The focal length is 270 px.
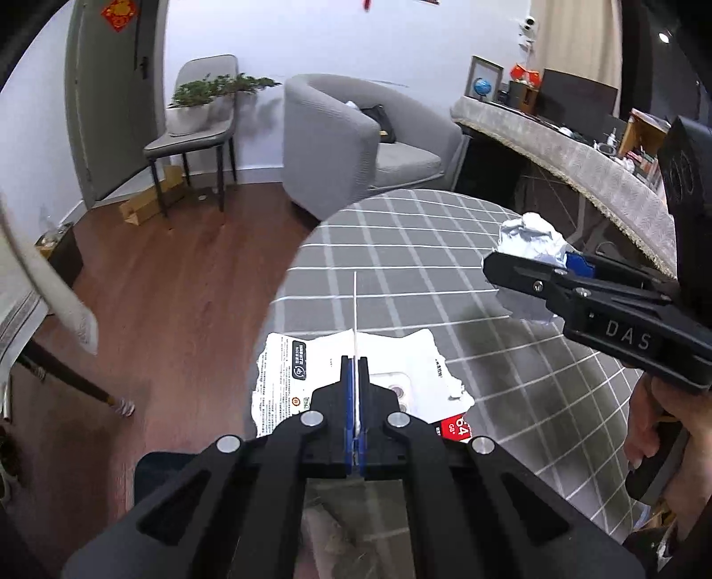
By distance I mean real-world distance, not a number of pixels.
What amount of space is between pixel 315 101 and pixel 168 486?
39.28 inches

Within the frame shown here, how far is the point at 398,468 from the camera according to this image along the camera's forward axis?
0.065 metres

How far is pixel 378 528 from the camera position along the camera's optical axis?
0.320 ft

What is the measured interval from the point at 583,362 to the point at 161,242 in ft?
4.660

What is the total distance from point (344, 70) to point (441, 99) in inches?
23.93

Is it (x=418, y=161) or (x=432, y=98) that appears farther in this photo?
(x=432, y=98)

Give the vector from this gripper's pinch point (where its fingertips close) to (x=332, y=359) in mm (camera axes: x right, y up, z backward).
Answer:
(-11, 3, -4)

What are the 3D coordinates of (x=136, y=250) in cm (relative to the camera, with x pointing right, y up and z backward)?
(-101.6, 20.6, -97.0)

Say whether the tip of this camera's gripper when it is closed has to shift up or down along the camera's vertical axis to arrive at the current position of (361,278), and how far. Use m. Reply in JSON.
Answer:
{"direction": "up", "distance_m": 0.049}

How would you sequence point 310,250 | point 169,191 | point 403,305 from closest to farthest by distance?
point 403,305
point 310,250
point 169,191

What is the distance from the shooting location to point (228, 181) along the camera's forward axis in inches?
56.26

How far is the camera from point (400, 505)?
10.7cm

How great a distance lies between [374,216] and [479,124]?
4.474ft

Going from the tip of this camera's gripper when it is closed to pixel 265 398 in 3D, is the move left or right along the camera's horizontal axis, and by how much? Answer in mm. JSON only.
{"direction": "left", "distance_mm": 40}

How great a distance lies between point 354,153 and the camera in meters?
0.759

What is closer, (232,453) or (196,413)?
(232,453)

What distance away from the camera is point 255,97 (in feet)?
3.700

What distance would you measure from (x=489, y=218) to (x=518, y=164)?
4.872 ft

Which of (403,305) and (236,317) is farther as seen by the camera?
(236,317)

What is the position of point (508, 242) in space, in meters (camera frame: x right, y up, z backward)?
(0.089, 0.030, -0.137)

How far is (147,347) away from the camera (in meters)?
0.668

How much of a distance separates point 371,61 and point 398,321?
5.093ft

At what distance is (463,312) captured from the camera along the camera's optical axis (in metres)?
0.208

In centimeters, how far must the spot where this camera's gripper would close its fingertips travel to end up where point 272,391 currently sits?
4.1

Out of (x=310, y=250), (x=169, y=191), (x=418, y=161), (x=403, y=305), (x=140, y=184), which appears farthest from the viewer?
(x=140, y=184)

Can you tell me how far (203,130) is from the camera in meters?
0.945

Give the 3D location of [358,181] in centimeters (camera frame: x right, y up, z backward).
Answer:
(1.5, 36.8, -83.5)
